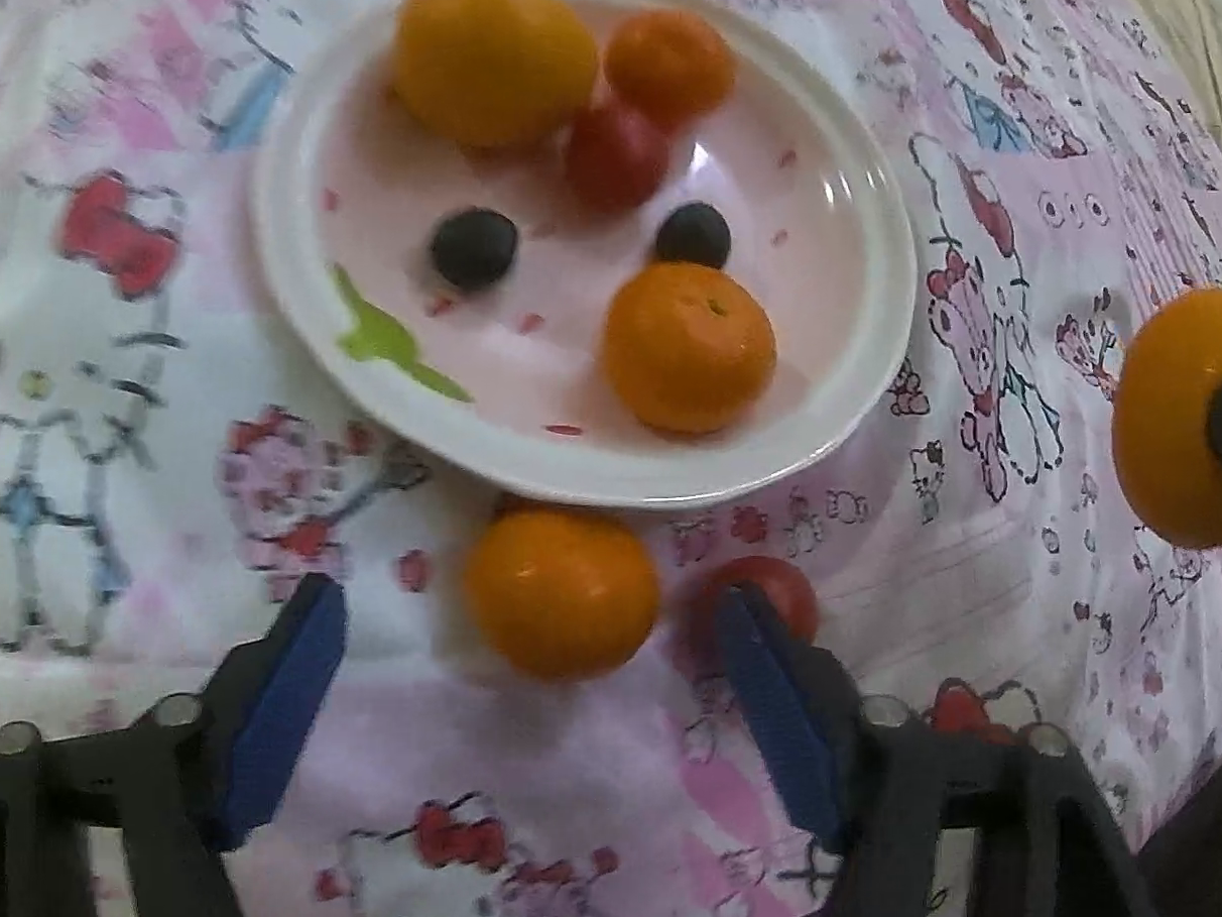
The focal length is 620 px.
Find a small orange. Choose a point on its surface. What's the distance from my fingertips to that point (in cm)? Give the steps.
Where the fingertips would meet: at (528, 586), depth ≈ 13.1 cm
Small orange: at (562, 590), depth ≈ 12.2 cm
Forward = object depth - fingertip depth = 12.2 - 13.1 = -0.9 cm
Right of the fingertips ≈ 0.7 cm
Down from the fingertips ≈ -0.1 cm
Straight-line distance = √(forward² + right² + down²) = √((-0.9)² + 0.7² + (-0.1)²) = 1.1 cm
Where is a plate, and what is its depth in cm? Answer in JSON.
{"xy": [879, 262], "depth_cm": 16.9}
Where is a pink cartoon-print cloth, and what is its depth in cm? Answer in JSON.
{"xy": [52, 262], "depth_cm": 13.0}
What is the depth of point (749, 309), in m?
0.144
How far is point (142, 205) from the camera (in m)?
0.143
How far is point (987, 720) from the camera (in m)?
0.140
